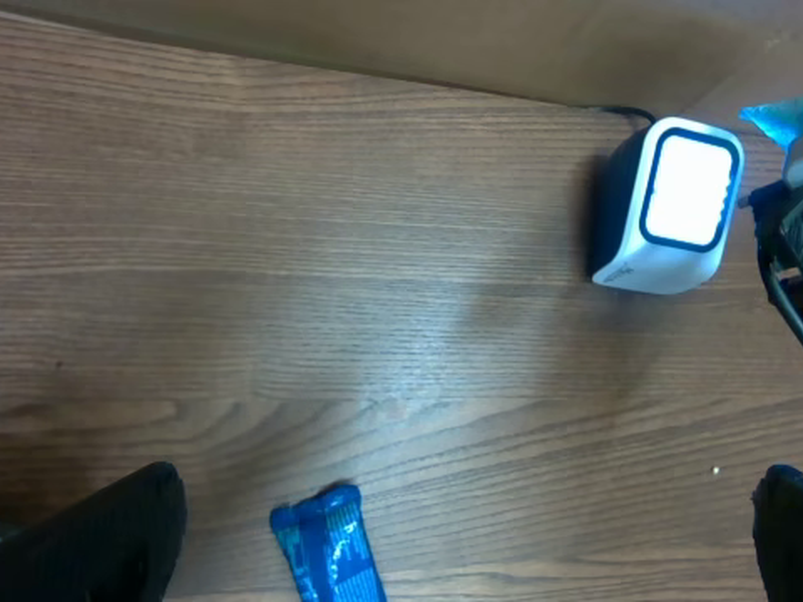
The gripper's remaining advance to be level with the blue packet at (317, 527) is 18 cm.
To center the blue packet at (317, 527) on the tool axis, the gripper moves 10 cm left and 22 cm down.
